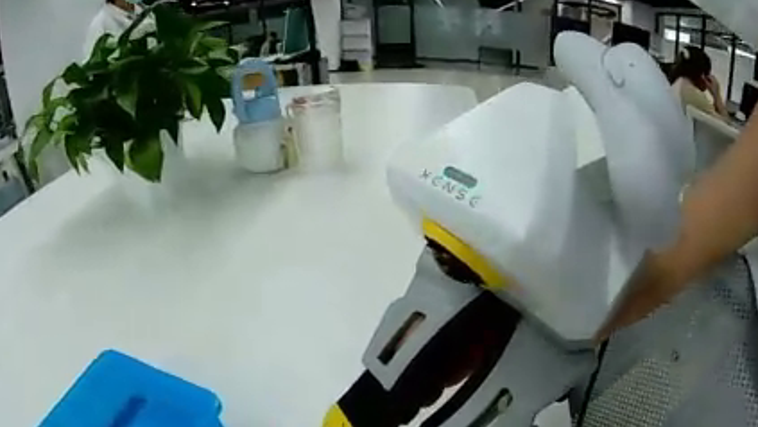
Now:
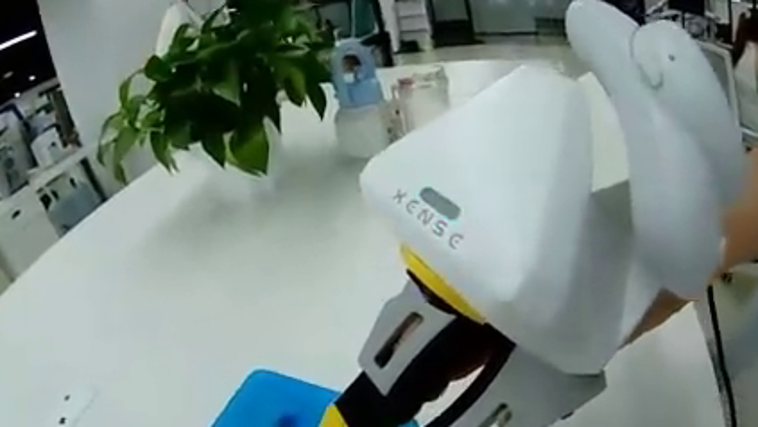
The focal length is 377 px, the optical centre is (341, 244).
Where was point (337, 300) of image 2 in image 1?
[201, 301]
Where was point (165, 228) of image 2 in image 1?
[73, 227]
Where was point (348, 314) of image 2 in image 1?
[208, 314]
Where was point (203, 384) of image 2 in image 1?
[80, 368]
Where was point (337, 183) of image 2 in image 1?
[231, 195]
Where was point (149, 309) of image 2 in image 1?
[48, 300]
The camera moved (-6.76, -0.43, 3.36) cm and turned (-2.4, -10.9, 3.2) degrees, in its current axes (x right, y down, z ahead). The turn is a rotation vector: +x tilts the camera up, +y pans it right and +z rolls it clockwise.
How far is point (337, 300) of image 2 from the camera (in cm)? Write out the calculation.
Match in image 1: (201, 301)
Lens distortion: too large to triangulate
Depth ≈ 36.8 cm
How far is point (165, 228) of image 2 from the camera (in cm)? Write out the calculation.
Match in image 1: (73, 227)
Lens distortion: too large to triangulate
Depth ≈ 60.4 cm
